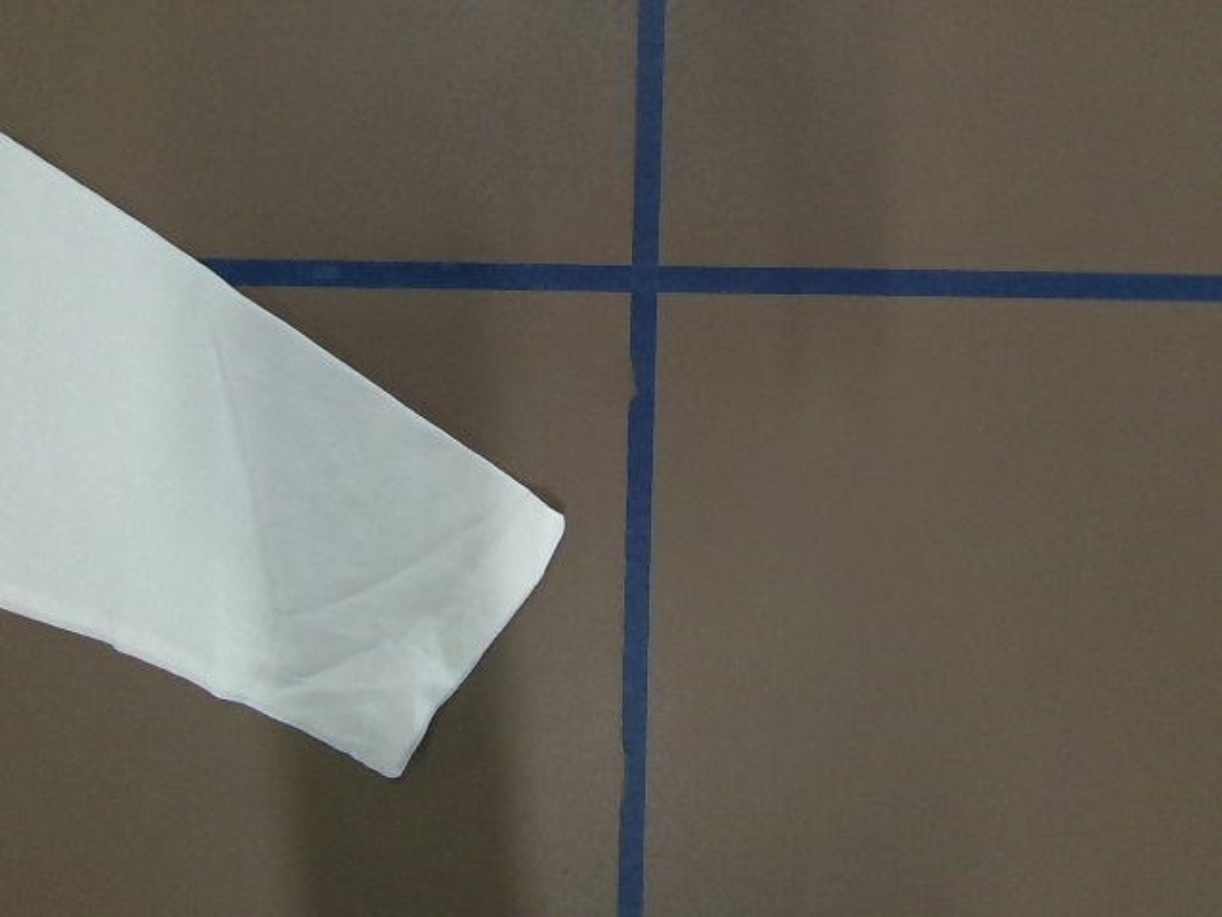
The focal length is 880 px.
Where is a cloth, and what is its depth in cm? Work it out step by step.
Location: (226, 511)
Endpoints: (80, 633), (290, 327)
Apparent size = √((290 − 80)² + (633 − 327)²) = 371 px
Actual size ≈ 14.6 cm
Distance = focal length × actual size ÷ apparent size = 880 × 14.6 ÷ 371 = 34.6 cm
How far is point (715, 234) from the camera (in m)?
0.330
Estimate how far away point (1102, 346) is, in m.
0.332
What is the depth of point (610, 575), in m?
0.341
